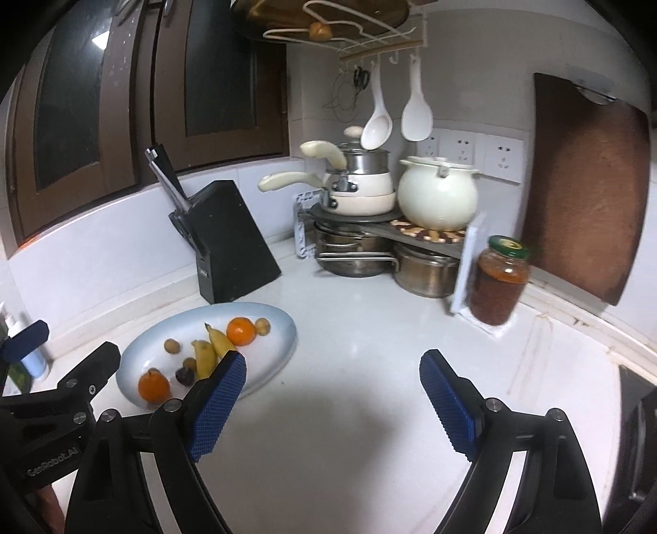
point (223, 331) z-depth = 400 mm
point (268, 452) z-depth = 228 mm
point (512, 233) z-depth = 429 mm
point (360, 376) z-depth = 325 mm
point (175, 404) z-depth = 69 mm
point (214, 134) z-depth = 474 mm
